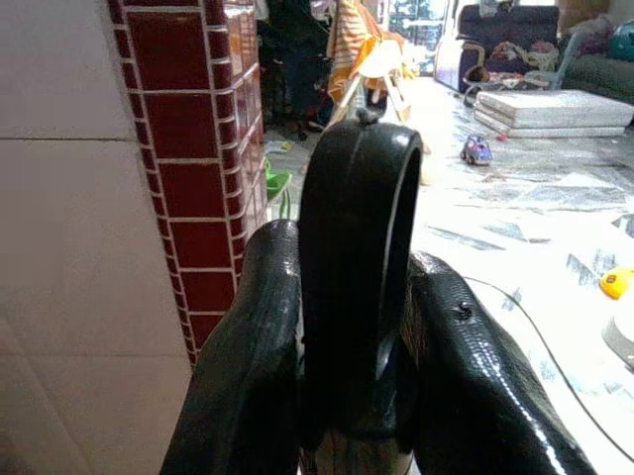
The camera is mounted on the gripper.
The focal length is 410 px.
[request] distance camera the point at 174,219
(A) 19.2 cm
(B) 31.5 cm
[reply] (B)
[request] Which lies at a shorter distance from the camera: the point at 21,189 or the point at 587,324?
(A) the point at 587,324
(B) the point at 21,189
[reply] (B)
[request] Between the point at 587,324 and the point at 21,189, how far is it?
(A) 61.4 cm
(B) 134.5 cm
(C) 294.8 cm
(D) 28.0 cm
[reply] (B)
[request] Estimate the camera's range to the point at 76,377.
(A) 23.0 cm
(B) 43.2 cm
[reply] (B)
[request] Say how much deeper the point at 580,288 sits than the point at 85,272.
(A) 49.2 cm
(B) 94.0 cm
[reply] (B)
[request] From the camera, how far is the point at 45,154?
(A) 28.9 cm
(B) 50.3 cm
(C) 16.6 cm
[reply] (A)
